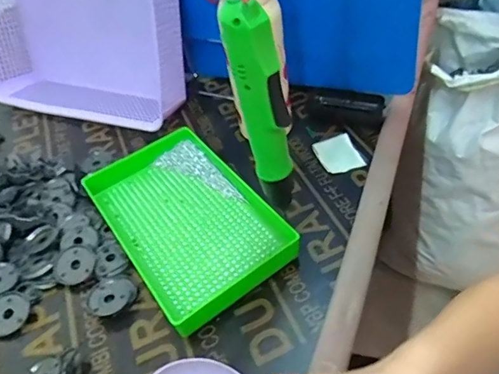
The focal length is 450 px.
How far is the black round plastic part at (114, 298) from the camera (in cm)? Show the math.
Opposite edges: (88, 311), (132, 281)
Physical span ≈ 5.6 cm
Apparent span = √((132 − 88)² + (311 − 281)²) = 53 px
Depth = focal length × physical span ÷ apparent span = 450 × 5.6 ÷ 53 = 47.5 cm
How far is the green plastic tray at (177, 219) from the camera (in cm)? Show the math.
Opposite edges: (140, 148), (245, 295)
Physical span ≈ 21.2 cm
Apparent span = √((245 − 140)² + (295 − 148)²) = 181 px
Depth = focal length × physical span ÷ apparent span = 450 × 21.2 ÷ 181 = 52.7 cm
